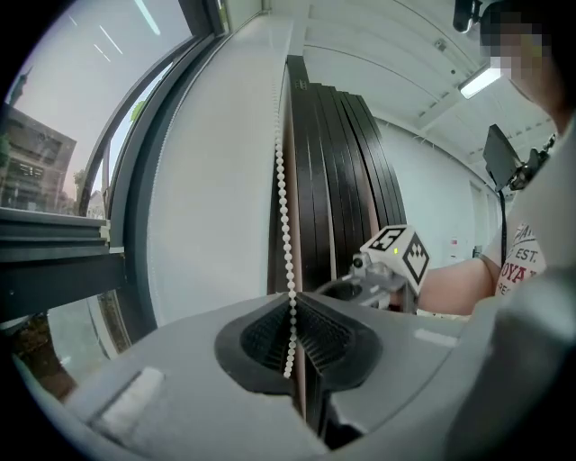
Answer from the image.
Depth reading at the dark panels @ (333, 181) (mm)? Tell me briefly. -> Roughly 378 millimeters from the viewpoint.
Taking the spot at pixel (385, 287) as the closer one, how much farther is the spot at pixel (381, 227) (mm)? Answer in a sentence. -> It's 249 millimeters deeper.
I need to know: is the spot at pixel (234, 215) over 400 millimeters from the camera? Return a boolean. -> False
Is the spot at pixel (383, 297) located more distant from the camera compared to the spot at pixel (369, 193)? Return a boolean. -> False
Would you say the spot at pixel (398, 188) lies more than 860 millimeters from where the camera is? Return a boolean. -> False
